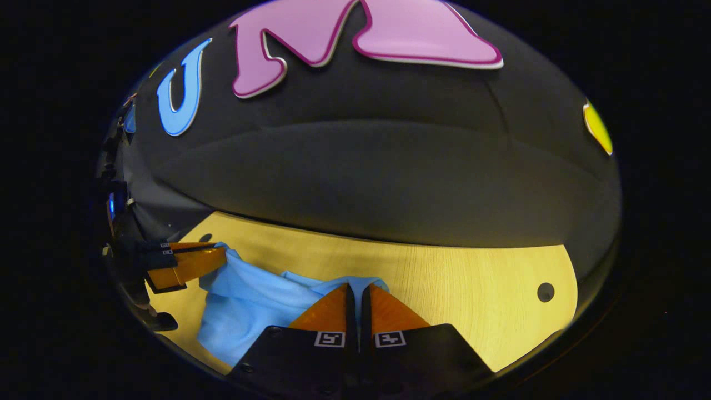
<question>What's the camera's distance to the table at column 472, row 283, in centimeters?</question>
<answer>Approx. 22.9 centimeters.</answer>
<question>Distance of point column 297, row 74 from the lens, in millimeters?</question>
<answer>Approx. 128 millimeters.</answer>
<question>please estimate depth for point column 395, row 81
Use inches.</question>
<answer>Approx. 4.8 inches.</answer>
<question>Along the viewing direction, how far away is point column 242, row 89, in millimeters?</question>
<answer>Approx. 141 millimeters.</answer>
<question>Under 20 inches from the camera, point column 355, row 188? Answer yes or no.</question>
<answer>Yes.</answer>
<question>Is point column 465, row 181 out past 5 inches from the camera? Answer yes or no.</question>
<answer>Yes.</answer>
